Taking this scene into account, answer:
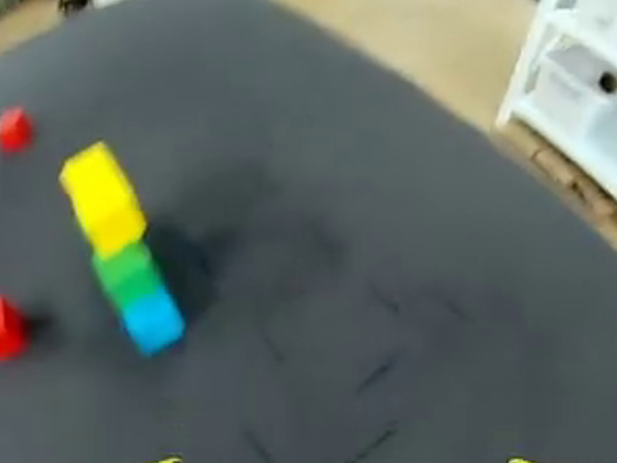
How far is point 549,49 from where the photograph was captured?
1316 millimetres

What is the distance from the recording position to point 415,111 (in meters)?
0.430

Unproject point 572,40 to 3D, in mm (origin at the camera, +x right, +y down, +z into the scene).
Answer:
(921, -757, 1311)

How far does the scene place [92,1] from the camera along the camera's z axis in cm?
215.3

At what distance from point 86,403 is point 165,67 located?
1.271ft

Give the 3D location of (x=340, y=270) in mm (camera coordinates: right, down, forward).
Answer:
(23, 27, 309)

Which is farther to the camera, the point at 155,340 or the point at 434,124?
the point at 434,124

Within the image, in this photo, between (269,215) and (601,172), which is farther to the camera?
(601,172)

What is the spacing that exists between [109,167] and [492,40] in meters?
2.346

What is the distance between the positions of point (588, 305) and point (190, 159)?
0.355 m

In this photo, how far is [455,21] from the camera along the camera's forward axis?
217.3 centimetres

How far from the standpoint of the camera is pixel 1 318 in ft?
0.820

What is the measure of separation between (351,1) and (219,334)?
2421 mm

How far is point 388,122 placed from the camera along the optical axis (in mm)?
416

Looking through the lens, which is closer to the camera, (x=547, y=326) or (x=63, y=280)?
(x=547, y=326)

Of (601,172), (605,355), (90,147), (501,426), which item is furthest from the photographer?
(601,172)

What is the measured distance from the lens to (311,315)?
0.939 ft

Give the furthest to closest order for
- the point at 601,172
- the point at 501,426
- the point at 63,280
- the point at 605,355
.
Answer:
the point at 601,172, the point at 63,280, the point at 605,355, the point at 501,426

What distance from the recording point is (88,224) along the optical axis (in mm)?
226

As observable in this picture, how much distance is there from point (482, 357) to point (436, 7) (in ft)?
8.315

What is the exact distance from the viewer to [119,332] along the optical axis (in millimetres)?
277

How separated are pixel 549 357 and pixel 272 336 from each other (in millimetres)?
193

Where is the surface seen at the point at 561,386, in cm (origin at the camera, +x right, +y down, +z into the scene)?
(17.3, 10.2, 25.2)
